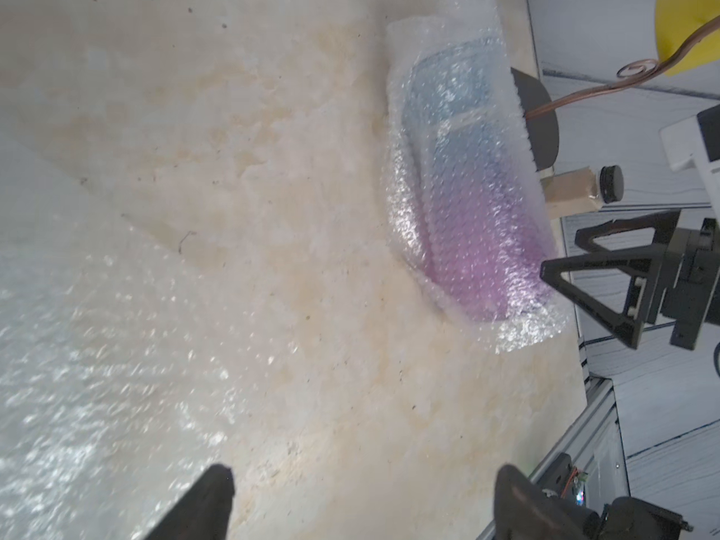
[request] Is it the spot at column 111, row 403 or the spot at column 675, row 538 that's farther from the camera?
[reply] That would be the spot at column 675, row 538.
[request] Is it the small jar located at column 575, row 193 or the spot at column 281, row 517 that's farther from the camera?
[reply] That would be the small jar located at column 575, row 193.
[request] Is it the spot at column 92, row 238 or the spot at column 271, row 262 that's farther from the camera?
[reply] That would be the spot at column 271, row 262.
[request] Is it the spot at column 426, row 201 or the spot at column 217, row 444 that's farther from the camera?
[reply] That would be the spot at column 426, row 201.
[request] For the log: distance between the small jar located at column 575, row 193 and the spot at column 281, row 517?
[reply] 44.9 centimeters
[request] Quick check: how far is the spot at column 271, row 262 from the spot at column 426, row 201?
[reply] The distance is about 14.6 centimeters.
